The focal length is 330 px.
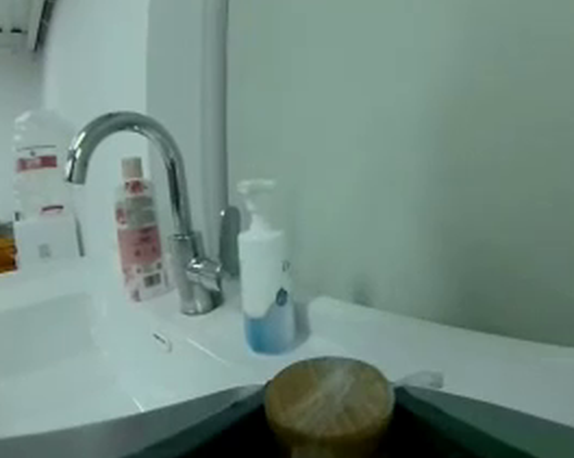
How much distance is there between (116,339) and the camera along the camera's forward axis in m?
0.521

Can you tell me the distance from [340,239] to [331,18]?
1.218ft

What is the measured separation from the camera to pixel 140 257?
477 mm

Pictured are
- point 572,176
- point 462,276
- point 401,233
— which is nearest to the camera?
point 572,176

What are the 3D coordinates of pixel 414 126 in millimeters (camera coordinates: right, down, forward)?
(170, -139, 409)

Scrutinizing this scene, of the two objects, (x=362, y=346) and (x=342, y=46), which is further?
(x=342, y=46)

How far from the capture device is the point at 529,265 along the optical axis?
0.322 meters

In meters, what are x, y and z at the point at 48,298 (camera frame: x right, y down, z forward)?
(-0.446, 0.129, 0.549)

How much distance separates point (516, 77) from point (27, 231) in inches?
73.52

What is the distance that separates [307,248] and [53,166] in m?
1.530

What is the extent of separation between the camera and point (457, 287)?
391 mm

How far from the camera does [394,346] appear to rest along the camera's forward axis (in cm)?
27.3

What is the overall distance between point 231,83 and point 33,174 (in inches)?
52.29

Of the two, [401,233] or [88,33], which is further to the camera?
[88,33]

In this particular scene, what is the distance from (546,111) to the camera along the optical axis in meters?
0.287

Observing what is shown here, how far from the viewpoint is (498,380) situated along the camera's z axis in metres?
0.204

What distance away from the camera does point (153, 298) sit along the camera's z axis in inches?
19.17
